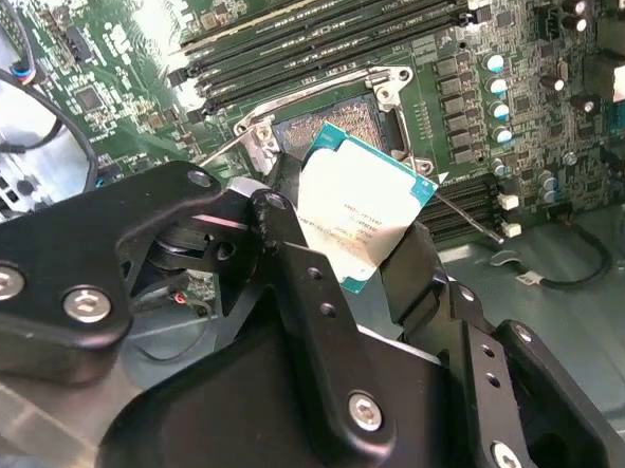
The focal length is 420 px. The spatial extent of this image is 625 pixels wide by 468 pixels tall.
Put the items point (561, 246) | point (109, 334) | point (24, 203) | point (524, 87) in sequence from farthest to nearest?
point (24, 203) → point (561, 246) → point (524, 87) → point (109, 334)

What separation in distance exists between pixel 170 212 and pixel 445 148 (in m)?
0.192

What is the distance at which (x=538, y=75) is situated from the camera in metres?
0.218

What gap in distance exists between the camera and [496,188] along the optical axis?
0.801 feet

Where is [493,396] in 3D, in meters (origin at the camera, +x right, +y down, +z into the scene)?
(0.035, 0.031, 0.080)

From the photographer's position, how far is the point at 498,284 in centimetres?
24.6

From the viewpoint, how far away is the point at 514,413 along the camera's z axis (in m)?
0.079

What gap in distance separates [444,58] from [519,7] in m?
0.041

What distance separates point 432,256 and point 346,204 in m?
0.033

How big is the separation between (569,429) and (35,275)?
107 millimetres

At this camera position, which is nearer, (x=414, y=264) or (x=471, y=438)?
(x=471, y=438)

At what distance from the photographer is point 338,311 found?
8.0cm

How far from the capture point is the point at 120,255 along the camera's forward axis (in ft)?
0.256

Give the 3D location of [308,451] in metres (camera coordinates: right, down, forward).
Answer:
(-0.001, 0.032, 0.061)

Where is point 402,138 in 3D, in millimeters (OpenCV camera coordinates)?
(52, -55, 238)

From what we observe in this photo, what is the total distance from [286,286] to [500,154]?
0.207 m

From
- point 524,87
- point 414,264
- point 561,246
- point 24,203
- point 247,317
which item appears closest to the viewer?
point 247,317

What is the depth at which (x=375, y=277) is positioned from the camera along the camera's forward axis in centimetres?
28.3

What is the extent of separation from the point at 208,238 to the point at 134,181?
0.023 meters

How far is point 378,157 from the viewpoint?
5.35 inches

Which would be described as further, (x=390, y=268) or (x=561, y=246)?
(x=561, y=246)

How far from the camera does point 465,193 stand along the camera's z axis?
256 millimetres

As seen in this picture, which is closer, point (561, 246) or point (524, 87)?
point (524, 87)
